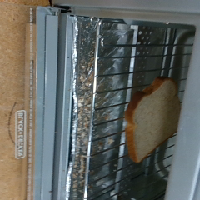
Can you estimate how far the lowered door at column 50, row 100 is from the spot at pixel column 86, row 64? Report lengths in centimetres. Tell me briefly.
Answer: About 6.4 centimeters apart.
What distance is the lowered door at column 50, row 100 from the camera at? Report lengths in centimetres. Tell me briefly.
Answer: Somewhere near 30.3 centimeters.
From the camera's point of view, is the spot at pixel column 67, row 46 or the spot at pixel column 182, row 66 farther away? Tell me briefly.
Answer: The farther one is the spot at pixel column 182, row 66.
I need to know which is nearer the camera, the spot at pixel column 101, row 126 or the spot at pixel column 86, row 64. Tell me briefly.
Answer: Pretty sure it's the spot at pixel column 86, row 64.
